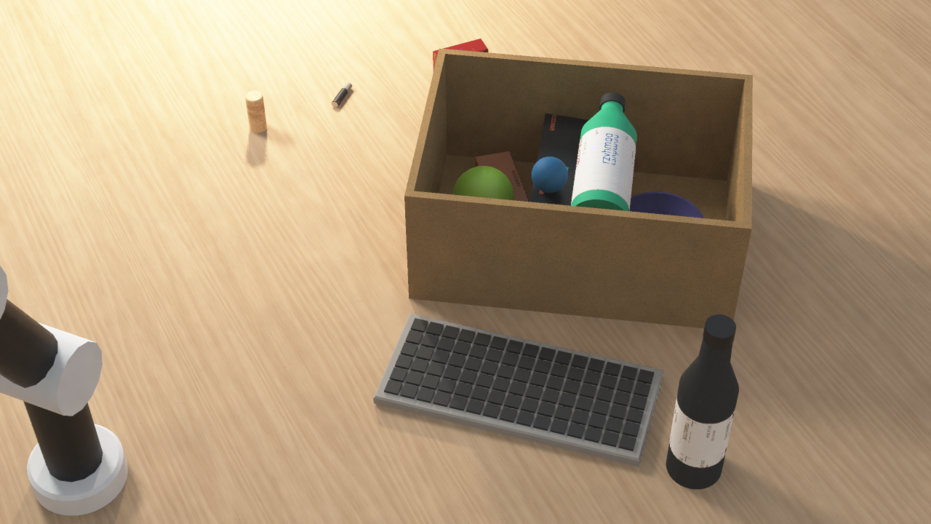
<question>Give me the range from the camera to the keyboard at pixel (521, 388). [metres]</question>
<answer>about 1.65 m</answer>
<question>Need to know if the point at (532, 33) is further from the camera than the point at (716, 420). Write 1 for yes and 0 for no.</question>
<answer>1</answer>
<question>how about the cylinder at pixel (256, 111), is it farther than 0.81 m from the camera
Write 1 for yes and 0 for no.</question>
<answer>1</answer>
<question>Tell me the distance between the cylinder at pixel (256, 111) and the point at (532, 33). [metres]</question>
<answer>about 0.43 m</answer>
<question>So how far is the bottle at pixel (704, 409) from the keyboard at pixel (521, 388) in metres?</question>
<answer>about 0.24 m</answer>
